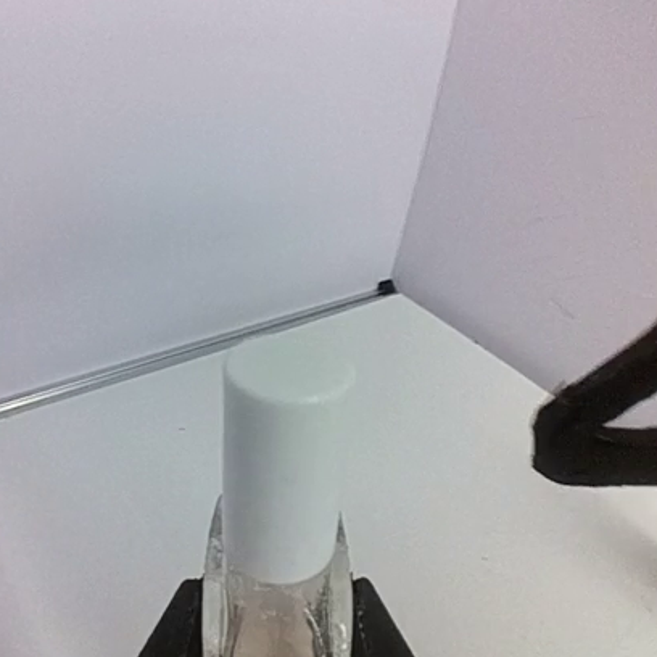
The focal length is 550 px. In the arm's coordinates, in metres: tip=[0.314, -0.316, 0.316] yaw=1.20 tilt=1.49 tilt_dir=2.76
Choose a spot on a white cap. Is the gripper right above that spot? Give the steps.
White cap: pixel (285, 385)
Where the gripper would land: (282, 597)
Error right in the image: about -0.009 m
Error up in the image: about -0.005 m, ignoring height (the point only appears above the landing spot because of the viewpoint)
Image right, in the arm's axes = (cos(yaw), sin(yaw)) = (cos(1.20), sin(1.20)) = (0.362, 0.932)
Image up, in the arm's axes = (-sin(yaw), cos(yaw)) = (-0.932, 0.362)
Move = error right * image right + error up * image up = -0.009 * (0.362, 0.932) + (-0.005) * (-0.932, 0.362) = (0.001, -0.010) m
Goal = tip + move = (0.314, -0.316) + (0.001, -0.010) = (0.315, -0.326) m
Distance to move = sqrt(0.001^2 + (-0.010)^2) = 0.010 m
Lined up (within 0.02 m)? 0.010 < 0.02, so yes
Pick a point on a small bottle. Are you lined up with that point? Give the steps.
Small bottle: pixel (279, 575)
Where the gripper would land: (282, 597)
Error right in the image: about -0.005 m
Error up in the image: about -0.012 m, ignoring height (the point only appears above the landing spot because of the viewpoint)
Image right, in the arm's axes = (cos(yaw), sin(yaw)) = (cos(1.20), sin(1.20)) = (0.362, 0.932)
Image up, in the arm's axes = (-sin(yaw), cos(yaw)) = (-0.932, 0.362)
Move = error right * image right + error up * image up = -0.005 * (0.362, 0.932) + (-0.012) * (-0.932, 0.362) = (0.009, -0.009) m
Goal = tip + move = (0.314, -0.316) + (0.009, -0.009) = (0.323, -0.325) m
Distance to move = sqrt(0.009^2 + (-0.009)^2) = 0.013 m
Lined up (within 0.02 m)? 0.013 < 0.02, so yes
